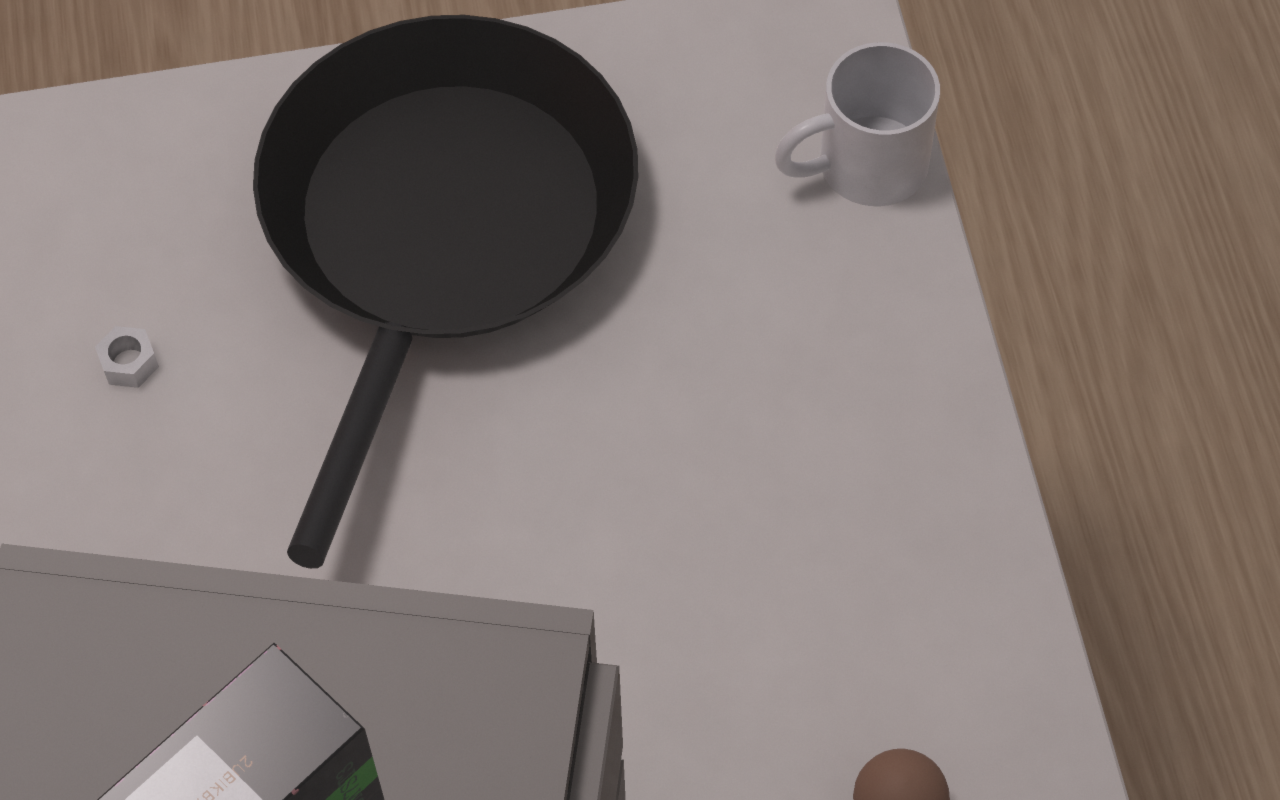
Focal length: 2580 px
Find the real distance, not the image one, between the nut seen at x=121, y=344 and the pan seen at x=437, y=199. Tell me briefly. 0.7 feet or so.
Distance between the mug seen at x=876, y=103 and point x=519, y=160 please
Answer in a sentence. That's roughly 0.8 feet.
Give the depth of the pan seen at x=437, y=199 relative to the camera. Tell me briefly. 5.4 feet, roughly.
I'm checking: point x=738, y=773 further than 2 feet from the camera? yes
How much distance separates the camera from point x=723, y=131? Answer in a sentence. The camera is 5.5 feet from point x=723, y=131.
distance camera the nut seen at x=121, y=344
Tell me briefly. 5.2 feet.
